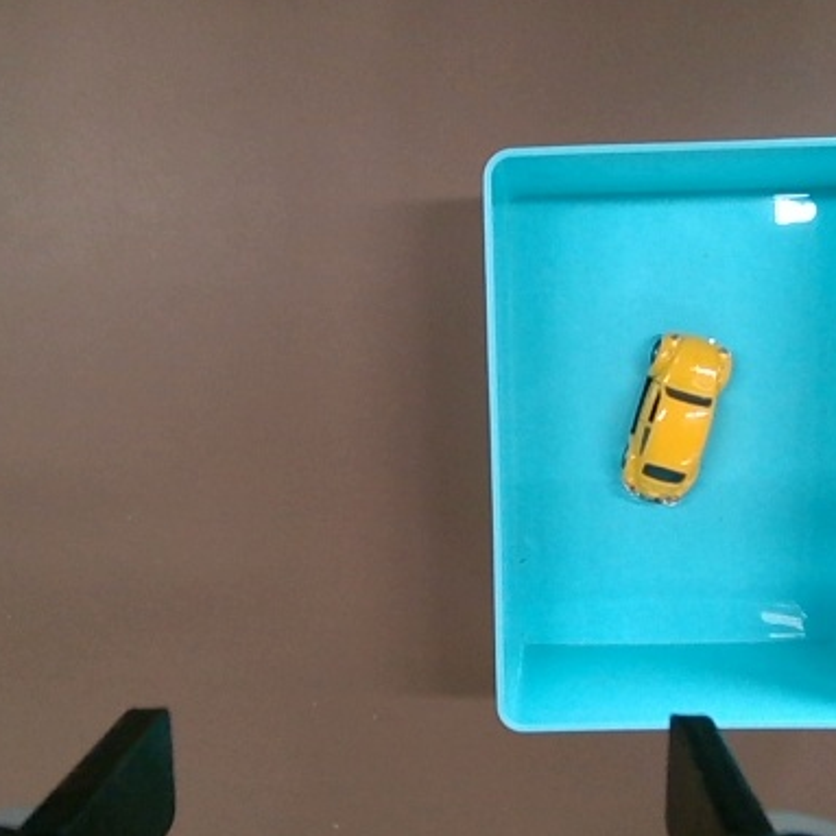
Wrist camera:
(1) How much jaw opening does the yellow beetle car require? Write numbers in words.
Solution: Four centimetres
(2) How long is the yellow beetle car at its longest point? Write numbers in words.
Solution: Eleven centimetres
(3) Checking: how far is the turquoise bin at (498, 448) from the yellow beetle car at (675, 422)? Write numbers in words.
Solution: Thirteen centimetres
